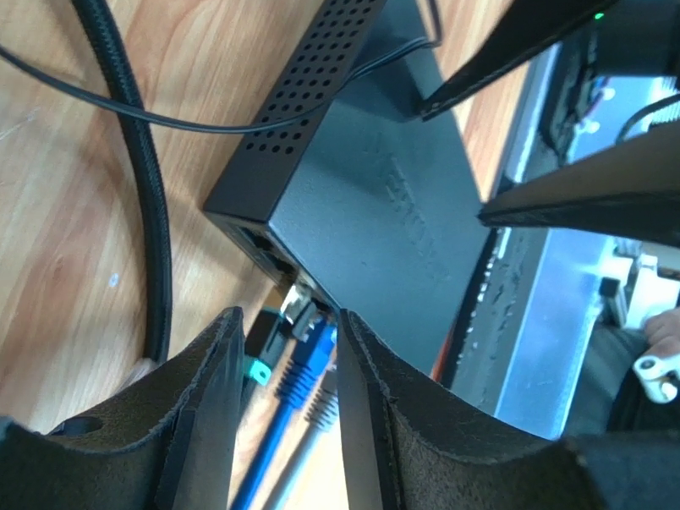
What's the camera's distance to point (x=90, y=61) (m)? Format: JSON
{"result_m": 0.119}

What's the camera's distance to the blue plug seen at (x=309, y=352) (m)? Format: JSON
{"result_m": 0.192}

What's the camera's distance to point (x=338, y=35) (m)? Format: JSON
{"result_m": 0.172}

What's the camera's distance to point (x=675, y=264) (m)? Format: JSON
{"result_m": 1.054}

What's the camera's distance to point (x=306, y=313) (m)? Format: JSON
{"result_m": 0.173}

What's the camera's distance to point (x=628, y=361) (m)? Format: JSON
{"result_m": 0.953}

